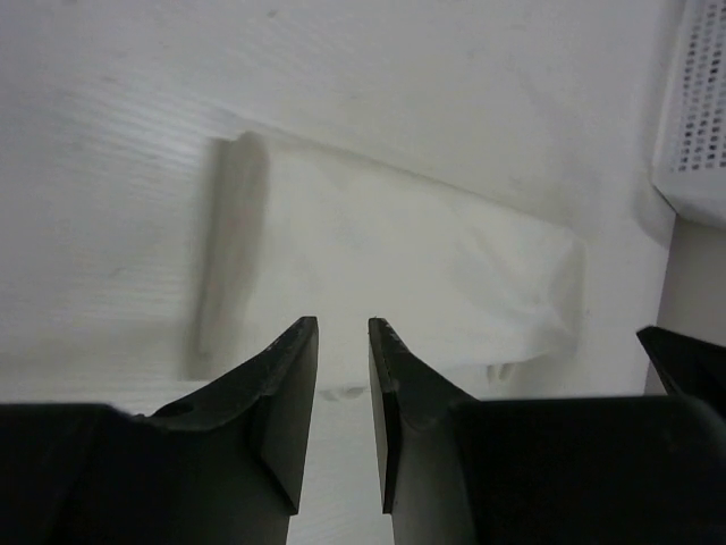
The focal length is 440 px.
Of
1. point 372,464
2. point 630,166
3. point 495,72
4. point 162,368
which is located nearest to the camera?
point 162,368

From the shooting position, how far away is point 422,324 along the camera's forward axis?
0.288 m

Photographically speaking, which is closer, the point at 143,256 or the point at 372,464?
the point at 143,256

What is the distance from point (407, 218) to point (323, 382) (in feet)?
0.352

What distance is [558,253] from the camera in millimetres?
408

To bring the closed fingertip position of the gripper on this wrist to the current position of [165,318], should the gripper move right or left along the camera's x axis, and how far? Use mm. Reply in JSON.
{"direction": "left", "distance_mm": 72}

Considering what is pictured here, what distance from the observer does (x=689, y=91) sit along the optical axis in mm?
540

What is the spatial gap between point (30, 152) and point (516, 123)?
1.008ft

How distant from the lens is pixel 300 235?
21.7 centimetres

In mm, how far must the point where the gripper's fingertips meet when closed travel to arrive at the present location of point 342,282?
90

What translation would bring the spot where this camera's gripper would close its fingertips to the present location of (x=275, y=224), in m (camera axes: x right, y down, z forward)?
(-0.032, -0.042, 0.057)

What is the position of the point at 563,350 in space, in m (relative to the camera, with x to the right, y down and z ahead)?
(0.212, 0.073, 0.447)

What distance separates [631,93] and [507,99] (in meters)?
0.260

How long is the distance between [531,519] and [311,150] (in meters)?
0.204

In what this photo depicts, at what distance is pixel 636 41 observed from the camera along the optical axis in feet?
1.553

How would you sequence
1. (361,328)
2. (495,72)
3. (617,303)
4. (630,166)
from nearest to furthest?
(361,328)
(495,72)
(630,166)
(617,303)

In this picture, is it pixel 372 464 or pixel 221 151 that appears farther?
pixel 372 464

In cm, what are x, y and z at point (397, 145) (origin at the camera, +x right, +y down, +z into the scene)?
(2.5, -7.6, 25.3)

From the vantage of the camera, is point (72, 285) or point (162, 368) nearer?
point (72, 285)

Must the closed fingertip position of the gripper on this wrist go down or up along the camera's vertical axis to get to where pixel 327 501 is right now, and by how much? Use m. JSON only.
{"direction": "down", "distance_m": 0.111}

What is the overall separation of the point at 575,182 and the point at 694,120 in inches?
9.93

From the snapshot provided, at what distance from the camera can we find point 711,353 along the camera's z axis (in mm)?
303

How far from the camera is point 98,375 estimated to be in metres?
0.165

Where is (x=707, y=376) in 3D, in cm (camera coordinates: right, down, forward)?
(24.3, 6.7, 30.1)

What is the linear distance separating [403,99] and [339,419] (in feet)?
0.608

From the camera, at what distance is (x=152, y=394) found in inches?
7.06

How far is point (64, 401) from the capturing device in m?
0.158
